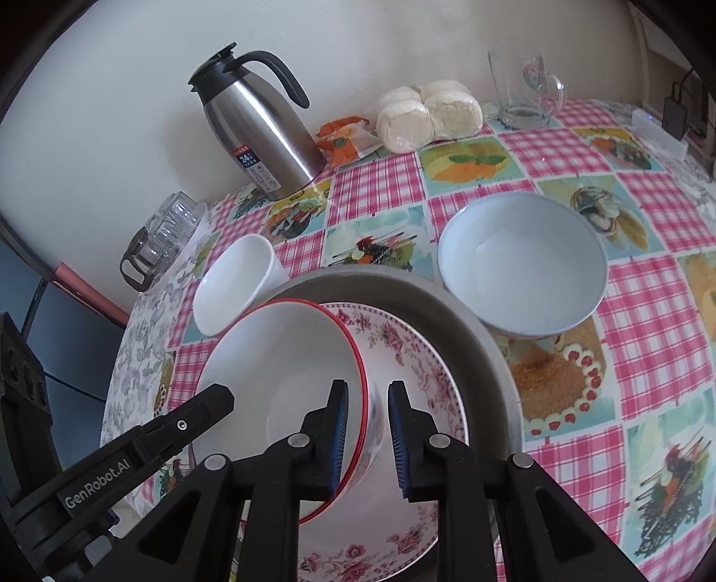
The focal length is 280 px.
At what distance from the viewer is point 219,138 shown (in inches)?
12.43

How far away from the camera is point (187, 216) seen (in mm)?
501

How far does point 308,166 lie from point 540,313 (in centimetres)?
39.1

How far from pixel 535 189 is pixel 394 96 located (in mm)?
239

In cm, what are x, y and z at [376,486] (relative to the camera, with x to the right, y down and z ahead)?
(0.8, 9.9, 13.8)

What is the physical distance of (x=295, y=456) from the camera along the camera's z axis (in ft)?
0.228

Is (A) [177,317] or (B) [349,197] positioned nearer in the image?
(B) [349,197]

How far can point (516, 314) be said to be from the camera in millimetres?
158

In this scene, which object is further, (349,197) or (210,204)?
(210,204)

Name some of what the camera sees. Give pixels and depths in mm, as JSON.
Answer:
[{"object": "pale blue bowl", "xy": [522, 264], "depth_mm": 170}, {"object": "red-rimmed bowl", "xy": [278, 385], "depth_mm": 165}, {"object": "floral plate", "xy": [403, 358], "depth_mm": 158}, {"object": "basin", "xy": [470, 323], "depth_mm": 131}]

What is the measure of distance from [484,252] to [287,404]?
0.558 ft

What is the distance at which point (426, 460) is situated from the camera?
72 mm

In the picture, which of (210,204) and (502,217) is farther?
(210,204)

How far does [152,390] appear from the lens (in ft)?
1.106

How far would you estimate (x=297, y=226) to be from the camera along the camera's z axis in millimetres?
345

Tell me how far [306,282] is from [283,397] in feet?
0.276

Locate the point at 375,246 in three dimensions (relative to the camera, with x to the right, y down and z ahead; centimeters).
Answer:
(1.3, -6.9, 27.1)

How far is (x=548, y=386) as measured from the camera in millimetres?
150
